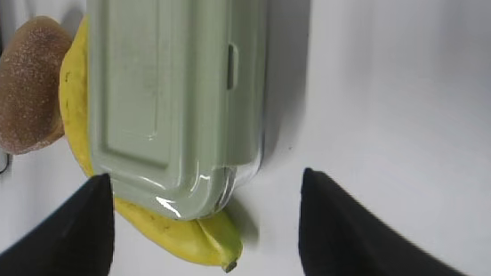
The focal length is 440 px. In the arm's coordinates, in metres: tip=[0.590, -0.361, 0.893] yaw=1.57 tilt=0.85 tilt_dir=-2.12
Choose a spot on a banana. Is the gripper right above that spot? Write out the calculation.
Banana: at (174, 237)
Where the gripper would land: (361, 162)
Error right in the picture ~ -0.092 m
Error up in the picture ~ -0.047 m
Picture right, in the arm's axes = (cos(yaw), sin(yaw)) = (cos(1.57), sin(1.57)) = (0.001, 1.000)
Picture up, in the arm's axes = (-sin(yaw), cos(yaw)) = (-1.000, 0.001)
Move = error right * picture right + error up * picture up = -0.092 * (0.001, 1.000) + (-0.047) * (-1.000, 0.001) = (0.047, -0.092) m
Goal = tip + move = (0.590, -0.361) + (0.047, -0.092) = (0.637, -0.453) m
Distance to move = sqrt(0.047**2 + (-0.092)**2) = 0.103 m
Lined up (within 0.02 m)? 0.103 >= 0.02, so no
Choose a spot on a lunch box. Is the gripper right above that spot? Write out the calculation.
Lunch box: at (172, 64)
Where the gripper would land: (361, 162)
Error right in the picture ~ -0.059 m
Error up in the picture ~ 0.044 m
Picture right, in the arm's axes = (cos(yaw), sin(yaw)) = (cos(1.57), sin(1.57)) = (0.001, 1.000)
Picture up, in the arm's axes = (-sin(yaw), cos(yaw)) = (-1.000, 0.001)
Move = error right * picture right + error up * picture up = -0.059 * (0.001, 1.000) + 0.044 * (-1.000, 0.001) = (-0.044, -0.059) m
Goal = tip + move = (0.590, -0.361) + (-0.044, -0.059) = (0.546, -0.420) m
Distance to move = sqrt((-0.044)**2 + (-0.059)**2) = 0.074 m
Lined up (within 0.02 m)? 0.074 >= 0.02, so no
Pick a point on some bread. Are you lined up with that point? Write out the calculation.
Bread: at (29, 96)
Where the gripper would land: (361, 162)
Error right in the picture ~ -0.228 m
Error up in the picture ~ 0.031 m
Picture right, in the arm's axes = (cos(yaw), sin(yaw)) = (cos(1.57), sin(1.57)) = (0.001, 1.000)
Picture up, in the arm's axes = (-sin(yaw), cos(yaw)) = (-1.000, 0.001)
Move = error right * picture right + error up * picture up = -0.228 * (0.001, 1.000) + 0.031 * (-1.000, 0.001) = (-0.031, -0.228) m
Goal = tip + move = (0.590, -0.361) + (-0.031, -0.228) = (0.559, -0.589) m
Distance to move = sqrt((-0.031)**2 + (-0.228)**2) = 0.230 m
Lined up (within 0.02 m)? 0.230 >= 0.02, so no
